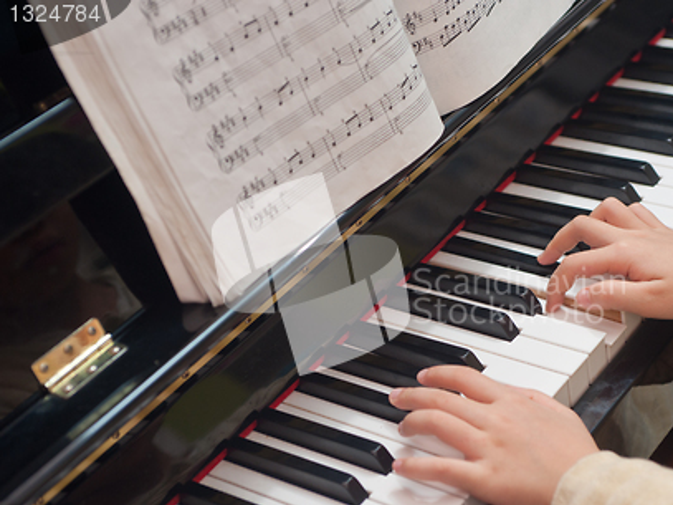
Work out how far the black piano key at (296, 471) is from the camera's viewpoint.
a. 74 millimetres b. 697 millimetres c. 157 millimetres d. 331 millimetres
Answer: b
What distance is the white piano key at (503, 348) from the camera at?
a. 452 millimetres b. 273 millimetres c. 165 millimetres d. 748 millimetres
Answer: d
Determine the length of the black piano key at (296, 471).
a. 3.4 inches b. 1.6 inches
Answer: a
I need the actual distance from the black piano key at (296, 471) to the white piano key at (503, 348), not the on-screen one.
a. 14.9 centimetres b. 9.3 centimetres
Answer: a
